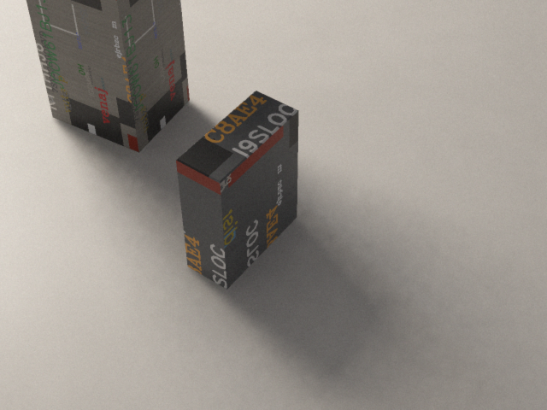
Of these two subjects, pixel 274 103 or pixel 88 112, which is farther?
pixel 88 112

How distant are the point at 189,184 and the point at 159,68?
0.136 metres

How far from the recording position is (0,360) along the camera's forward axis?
0.536m

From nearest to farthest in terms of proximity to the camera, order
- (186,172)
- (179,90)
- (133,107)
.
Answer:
(186,172), (133,107), (179,90)

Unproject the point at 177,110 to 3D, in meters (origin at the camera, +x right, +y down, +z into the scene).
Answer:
(-0.066, -0.065, 0.673)

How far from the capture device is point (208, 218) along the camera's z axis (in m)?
0.532

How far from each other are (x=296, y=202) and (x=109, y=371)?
0.153m

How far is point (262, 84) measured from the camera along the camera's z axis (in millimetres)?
697

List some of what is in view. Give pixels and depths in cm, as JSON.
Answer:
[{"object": "box", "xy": [239, 187], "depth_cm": 52.4}]

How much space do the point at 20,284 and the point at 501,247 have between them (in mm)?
287

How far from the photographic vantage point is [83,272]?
0.578 m

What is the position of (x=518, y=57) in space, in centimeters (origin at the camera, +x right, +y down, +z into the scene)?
(17.9, -10.8, 71.6)

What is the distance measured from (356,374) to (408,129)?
0.202 m

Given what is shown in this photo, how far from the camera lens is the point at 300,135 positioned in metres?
0.659

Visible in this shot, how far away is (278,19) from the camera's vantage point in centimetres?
75.0

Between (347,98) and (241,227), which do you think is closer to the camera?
(241,227)

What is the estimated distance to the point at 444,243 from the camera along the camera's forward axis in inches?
23.30

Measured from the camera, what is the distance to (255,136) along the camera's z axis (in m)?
0.528
